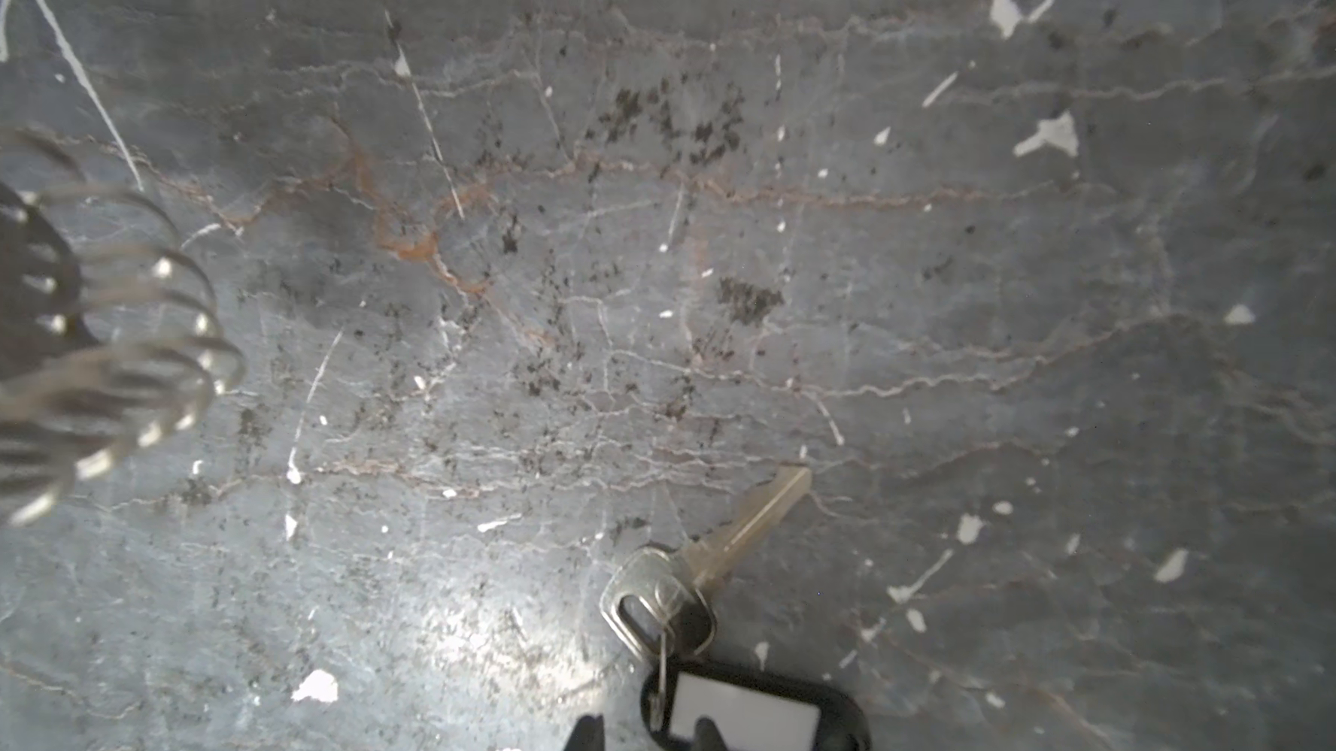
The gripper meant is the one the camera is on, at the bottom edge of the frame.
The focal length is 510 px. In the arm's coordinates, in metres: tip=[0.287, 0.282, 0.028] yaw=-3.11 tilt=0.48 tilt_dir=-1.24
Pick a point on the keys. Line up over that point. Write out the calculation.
Keys: at (753, 726)
Spot straight below the gripper: (665, 696)
Gap right in the image ≈ 0.020 m
Gap up in the image ≈ -0.005 m
Image right, in the arm's axes = (cos(yaw), sin(yaw)) = (cos(-3.11), sin(-3.11)) = (-1.000, -0.032)
Image up, in the arm's axes = (-sin(yaw), cos(yaw)) = (0.032, -1.000)
Move = gap right × image right + gap up × image up = 0.020 × (-1.000, -0.032) + (-0.005) × (0.032, -1.000) = (-0.020, 0.004) m
Target = tip + move = (0.287, 0.282) + (-0.020, 0.004) = (0.267, 0.286) m
Distance to move = √((-0.020)² + 0.004²) = 0.02040 m
Already lined up (within 0.02 m)? 0.02040 ≥ 0.02, so no
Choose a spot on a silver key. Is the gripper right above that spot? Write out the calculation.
Silver key: at (736, 531)
Spot straight below the gripper: (665, 696)
Gap right in the image ≈ 0.015 m
Gap up in the image ≈ 0.035 m
Image right, in the arm's axes = (cos(yaw), sin(yaw)) = (cos(-3.11), sin(-3.11)) = (-1.000, -0.032)
Image up, in the arm's axes = (-sin(yaw), cos(yaw)) = (0.032, -1.000)
Move = gap right × image right + gap up × image up = 0.015 × (-1.000, -0.032) + 0.035 × (0.032, -1.000) = (-0.014, -0.035) m
Target = tip + move = (0.287, 0.282) + (-0.014, -0.035) = (0.273, 0.247) m
Distance to move = √((-0.014)² + (-0.035)²) = 0.038 m
Lined up (within 0.02 m)? 0.038 ≥ 0.02, so no
